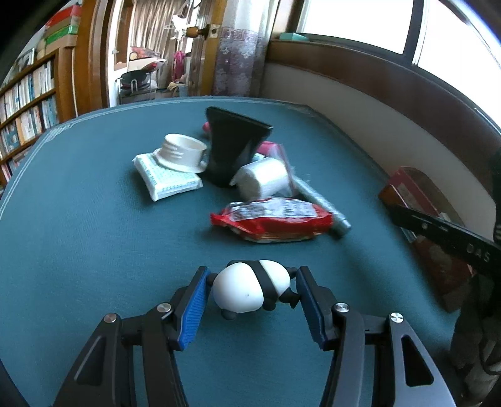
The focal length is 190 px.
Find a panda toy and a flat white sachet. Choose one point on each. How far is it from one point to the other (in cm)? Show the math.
Panda toy: pixel (253, 289), depth ≈ 9.4 cm
Flat white sachet: pixel (166, 178), depth ≈ 16.7 cm
Gap in the image plane ≈ 11.2 cm
Depth gap = 16.7 - 9.4 = 7.3 cm
Distance = √(gap in the image plane² + depth gap²) = √(11.2² + 7.3²) = 13.4 cm
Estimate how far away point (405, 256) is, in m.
0.189
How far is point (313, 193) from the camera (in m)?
0.202
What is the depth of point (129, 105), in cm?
32.6
